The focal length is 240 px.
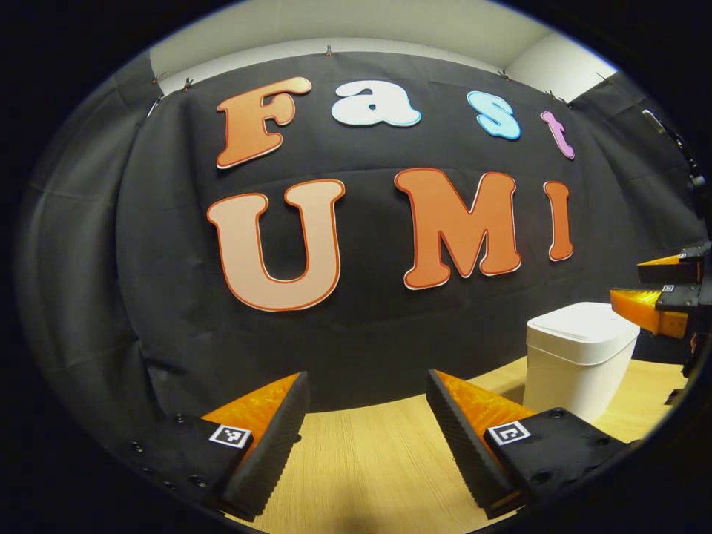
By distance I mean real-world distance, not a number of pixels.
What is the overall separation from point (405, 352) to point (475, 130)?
58.6 cm

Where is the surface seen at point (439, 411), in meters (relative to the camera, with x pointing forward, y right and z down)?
(0.099, 0.044, 0.088)

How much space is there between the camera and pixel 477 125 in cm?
39.2

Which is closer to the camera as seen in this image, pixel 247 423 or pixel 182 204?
pixel 247 423

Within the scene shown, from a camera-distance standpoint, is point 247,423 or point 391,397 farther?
point 391,397

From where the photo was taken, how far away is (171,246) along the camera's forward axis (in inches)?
14.31

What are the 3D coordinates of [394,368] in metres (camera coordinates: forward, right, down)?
(0.484, 0.086, 0.258)

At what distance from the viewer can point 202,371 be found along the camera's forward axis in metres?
0.393

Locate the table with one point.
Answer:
(372, 460)

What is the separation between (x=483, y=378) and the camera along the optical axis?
0.490 metres

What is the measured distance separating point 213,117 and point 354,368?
665 mm

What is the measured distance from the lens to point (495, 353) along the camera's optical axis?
1.535 ft

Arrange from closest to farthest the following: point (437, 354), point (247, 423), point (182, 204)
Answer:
point (247, 423) < point (182, 204) < point (437, 354)

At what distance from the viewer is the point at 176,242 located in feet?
1.200

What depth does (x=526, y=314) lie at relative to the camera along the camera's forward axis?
439mm

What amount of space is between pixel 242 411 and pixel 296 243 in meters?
0.338

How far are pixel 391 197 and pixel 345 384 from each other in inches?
17.81

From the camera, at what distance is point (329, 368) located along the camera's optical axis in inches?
18.30
